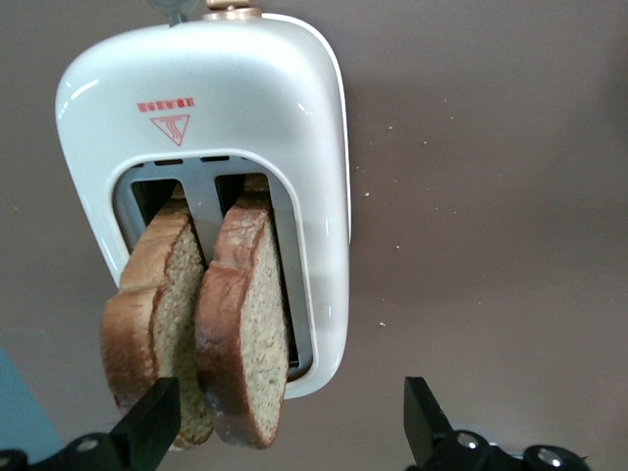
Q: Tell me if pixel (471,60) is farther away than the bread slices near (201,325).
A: yep
